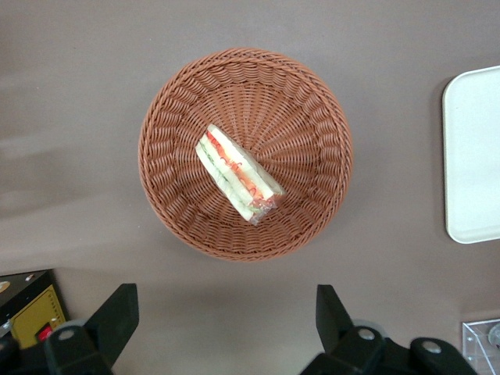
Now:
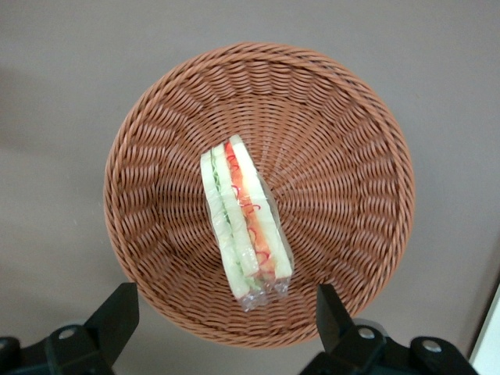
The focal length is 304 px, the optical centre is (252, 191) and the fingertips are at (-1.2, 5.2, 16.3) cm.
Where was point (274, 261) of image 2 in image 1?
[260, 190]
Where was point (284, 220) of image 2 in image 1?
[268, 164]
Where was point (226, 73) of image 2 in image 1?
[185, 88]
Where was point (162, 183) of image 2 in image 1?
[180, 176]
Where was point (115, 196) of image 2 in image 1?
[155, 197]
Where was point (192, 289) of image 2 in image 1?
[230, 235]
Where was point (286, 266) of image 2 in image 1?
[268, 190]
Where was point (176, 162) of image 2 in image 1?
[182, 159]
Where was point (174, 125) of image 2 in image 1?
[169, 136]
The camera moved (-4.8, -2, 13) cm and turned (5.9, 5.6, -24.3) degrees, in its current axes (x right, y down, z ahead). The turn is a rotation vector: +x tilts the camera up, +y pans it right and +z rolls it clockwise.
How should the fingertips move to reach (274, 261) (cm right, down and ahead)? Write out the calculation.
In image 1: (260, 190)
Lens distortion: small
Without the rotation = (260, 190) rotated by (-5.9, -5.6, 24.3) degrees = (224, 218)
Parallax in x = 224 − 274 = -50 px
Pixels from centre = 224 − 252 = -28 px
Depth = (focal length × move right − pixels from centre × move ahead) / parallax = (304 × (-4.8) − (-28) × 13) / (-50) = (-1459.2 − (-364)) / (-50) = -1095.2 / (-50) = 21.9 cm
Right of the camera = (x − centre x) × depth / focal length = (274 − 252) × 21.9 / 304 = 1.6 cm
Down from the camera = (y − centre y) × depth / focal length = (261 − 191) × 21.9 / 304 = 5.0 cm
Offset = (right, down, depth) − fingertips = (1.6, 5.0, 21.9) − (-1.2, 5.2, 16.3) = (2.8, -0.2, 5.6) cm
Would the fingertips close on that exact spot? no
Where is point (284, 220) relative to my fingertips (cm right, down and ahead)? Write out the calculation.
In image 1: (268, 164)
Lens distortion: small
Without the rotation = (268, 164) rotated by (-5.9, -5.6, 24.3) degrees = (242, 197)
Parallax in x = 242 − 284 = -42 px
Pixels from centre = 242 − 252 = -10 px
Depth = (focal length × move right − pixels from centre × move ahead) / parallax = (304 × (-4.8) − (-10) × 13) / (-42) = (-1459.2 − (-130)) / (-42) = -1329.2 / (-42) = 31.6 cm
Right of the camera = (x − centre x) × depth / focal length = (284 − 252) × 31.6 / 304 = 3.3 cm
Down from the camera = (y − centre y) × depth / focal length = (220 − 191) × 31.6 / 304 = 3.0 cm
Offset = (right, down, depth) − fingertips = (3.3, 3.0, 31.6) − (-1.2, 5.2, 16.3) = (4.5, -2.2, 15.3) cm
Would the fingertips close on that exact spot? no
